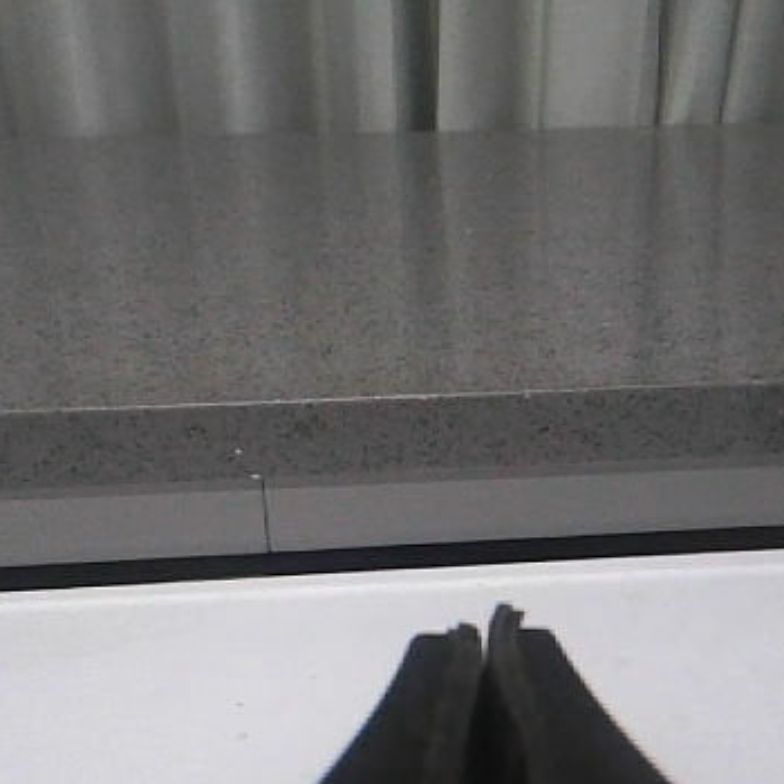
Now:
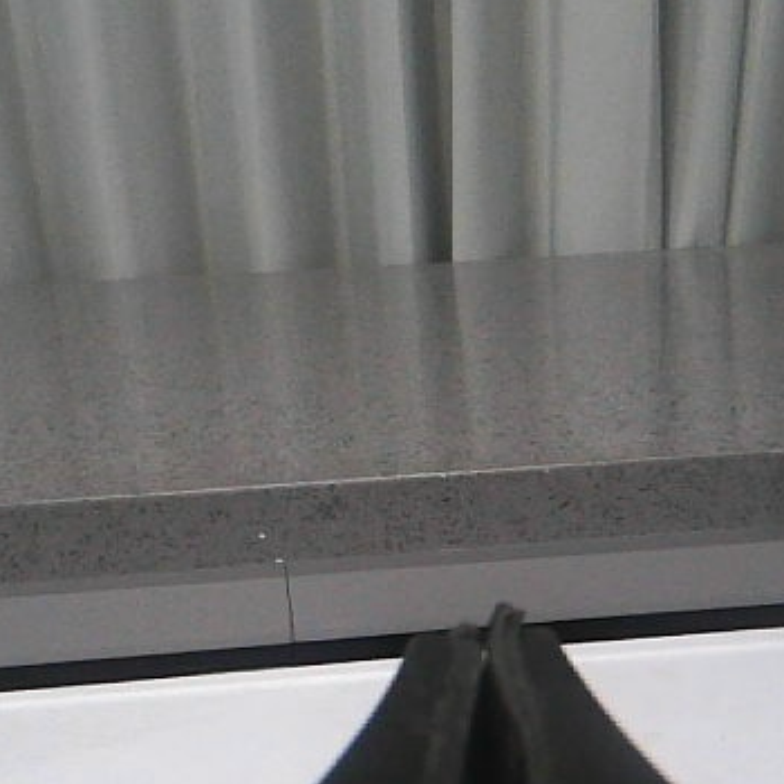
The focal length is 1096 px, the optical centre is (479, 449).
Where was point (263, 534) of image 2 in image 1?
[239, 450]
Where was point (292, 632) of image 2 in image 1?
[269, 543]
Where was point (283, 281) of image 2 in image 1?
[260, 146]
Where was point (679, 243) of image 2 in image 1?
[673, 118]
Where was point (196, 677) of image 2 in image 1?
[172, 584]
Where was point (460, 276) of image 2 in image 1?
[444, 151]
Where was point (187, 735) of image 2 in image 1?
[164, 647]
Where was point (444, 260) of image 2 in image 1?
[428, 129]
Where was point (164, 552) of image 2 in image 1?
[139, 464]
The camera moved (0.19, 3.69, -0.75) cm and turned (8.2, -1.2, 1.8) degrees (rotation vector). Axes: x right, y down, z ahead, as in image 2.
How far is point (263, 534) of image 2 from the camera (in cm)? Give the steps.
Same point in image 1: (239, 450)
Lens distortion: small
Without the rotation = (239, 450) rotated by (-8.2, 1.2, -1.8) degrees = (263, 615)
Parallax in y = 615 - 534 = 81 px
Pixels from centre = 615 - 449 = 166 px
Depth = (focal length * move down - pixels from centre * move ahead) / parallax = (1096 * 3.69 - 166 * (-0.75)) / 81 = (4044.24 - (-124.5)) / 81 = 4168.74 / 81 = 51.5 cm
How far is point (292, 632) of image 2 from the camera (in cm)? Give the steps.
Same point in image 1: (269, 543)
Lens distortion: small
Without the rotation = (269, 543) rotated by (-8.2, 1.2, -1.8) degrees = (294, 710)
Parallax in y = 710 - 632 = 78 px
Pixels from centre = 710 - 449 = 261 px
Depth = (focal length * move down - pixels from centre * move ahead) / parallax = (1096 * 3.69 - 261 * (-0.75)) / 78 = (4044.24 - (-195.75)) / 78 = 4239.99 / 78 = 54.4 cm
